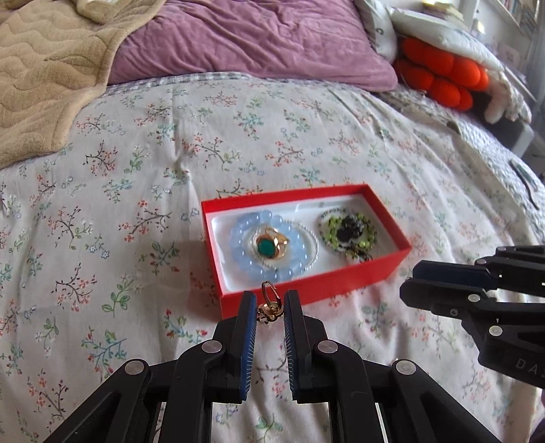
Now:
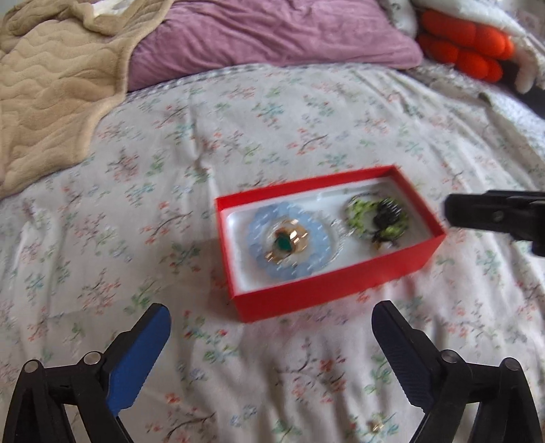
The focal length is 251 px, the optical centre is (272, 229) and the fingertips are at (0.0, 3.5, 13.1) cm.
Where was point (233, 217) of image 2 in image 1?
[216, 221]
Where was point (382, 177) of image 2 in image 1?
[354, 194]
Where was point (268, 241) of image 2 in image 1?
[250, 246]
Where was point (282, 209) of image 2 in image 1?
[264, 217]
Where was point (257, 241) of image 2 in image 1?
[240, 245]
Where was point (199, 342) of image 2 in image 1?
[182, 341]
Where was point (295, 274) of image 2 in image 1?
[277, 278]
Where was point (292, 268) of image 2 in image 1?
[274, 272]
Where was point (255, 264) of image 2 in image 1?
[238, 266]
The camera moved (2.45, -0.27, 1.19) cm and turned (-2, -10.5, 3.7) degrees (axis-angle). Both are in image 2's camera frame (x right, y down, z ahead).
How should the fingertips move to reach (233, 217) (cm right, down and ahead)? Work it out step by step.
Match in image 1: (216, 221)
Lens distortion: small
Corrected for the turn = (216, 221) rotated by (2, 10.5, -3.7) degrees = (262, 215)
Parallax in x = 262 - 233 = 29 px
Pixels from centre = 262 - 272 = -10 px
Depth = (focal length * move right - pixels from centre * move ahead) / parallax = (251 * 2.45 - (-10) * 1.19) / 29 = (614.95 - (-11.9)) / 29 = 626.85 / 29 = 21.6 cm
Right of the camera = (x - centre x) * depth / focal length = (233 - 272) * 21.6 / 251 = -3.4 cm
Down from the camera = (y - centre y) * depth / focal length = (217 - 229) * 21.6 / 251 = -1.0 cm
From the fingertips = (right, down, depth) - fingertips = (-3.4, -1.0, 21.6) - (0.0, 3.5, 13.1) = (-3.4, -4.5, 8.5) cm
Between the fingers? no
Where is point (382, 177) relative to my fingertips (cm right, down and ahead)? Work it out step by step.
Match in image 1: (354, 194)
Lens distortion: too large to triangulate
Depth ~ 23.2 cm
Right of the camera ~ 11.0 cm
Down from the camera ~ -5.2 cm
From the fingertips = (right, down, depth) - fingertips = (11.0, -5.2, 23.2) - (0.0, 3.5, 13.1) = (11.0, -8.7, 10.1) cm
Between the fingers? no
